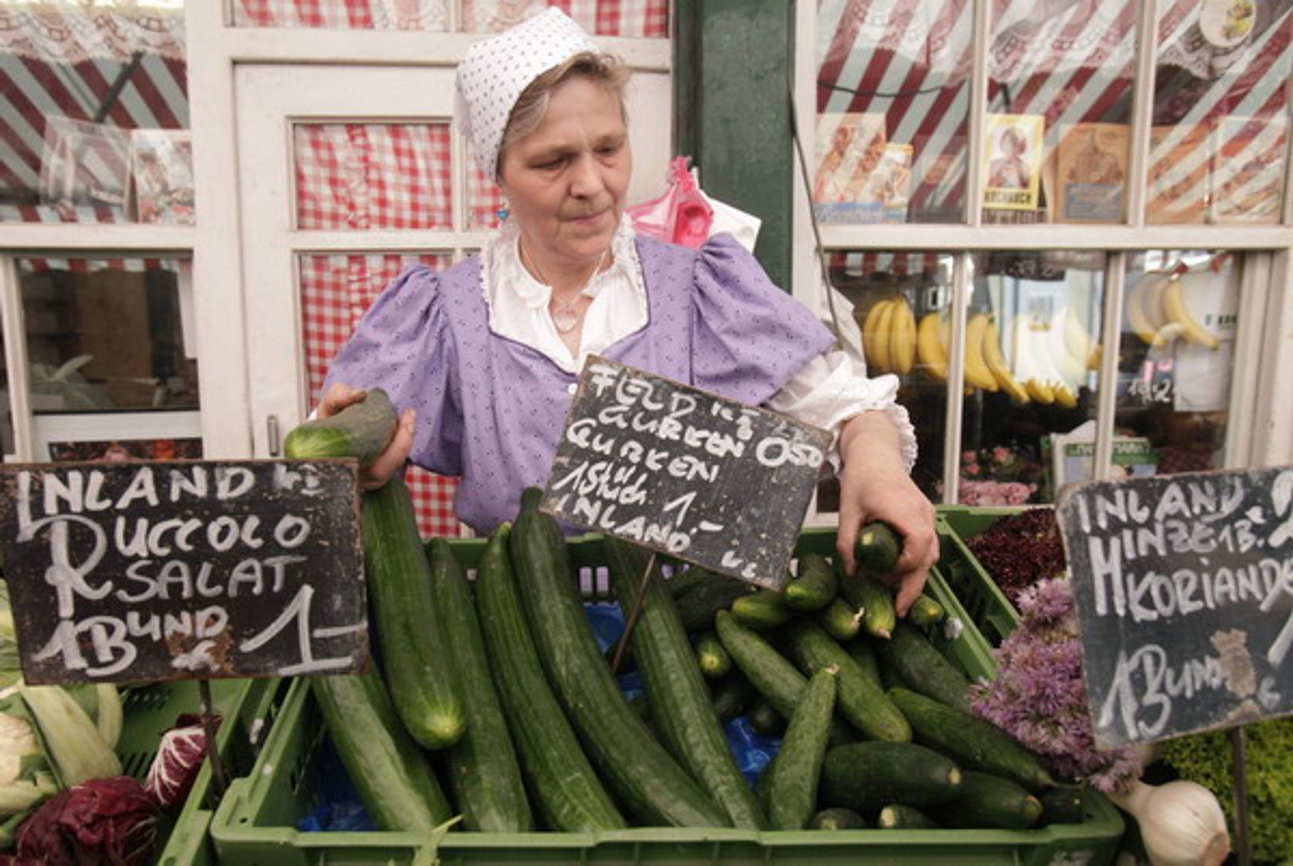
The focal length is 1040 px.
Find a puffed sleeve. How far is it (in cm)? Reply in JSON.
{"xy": [410, 365], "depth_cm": 105.5}
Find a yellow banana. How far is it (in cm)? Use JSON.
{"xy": [1000, 365], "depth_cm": 186.1}
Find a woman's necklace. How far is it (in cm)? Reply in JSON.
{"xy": [565, 309], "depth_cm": 113.0}
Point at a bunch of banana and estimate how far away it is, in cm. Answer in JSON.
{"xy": [891, 337], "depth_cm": 182.6}
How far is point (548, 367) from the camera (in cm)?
108.6
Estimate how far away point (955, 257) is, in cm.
179.6
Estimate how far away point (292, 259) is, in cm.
161.2
